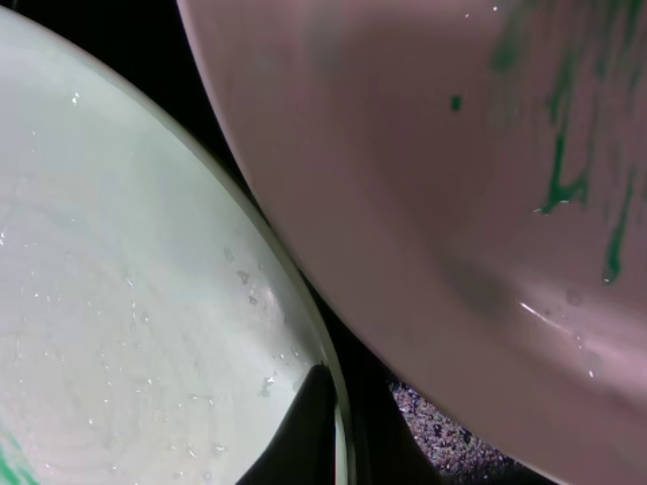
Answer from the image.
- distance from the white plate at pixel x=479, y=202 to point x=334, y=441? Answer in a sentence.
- The distance from the white plate at pixel x=479, y=202 to point x=334, y=441 is 45 millimetres.
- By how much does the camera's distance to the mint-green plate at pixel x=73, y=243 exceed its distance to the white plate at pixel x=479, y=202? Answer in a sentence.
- The camera's distance to the mint-green plate at pixel x=73, y=243 is greater than its distance to the white plate at pixel x=479, y=202 by 27 millimetres.
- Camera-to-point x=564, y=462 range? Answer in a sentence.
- The camera is separated from point x=564, y=462 by 68 millimetres.
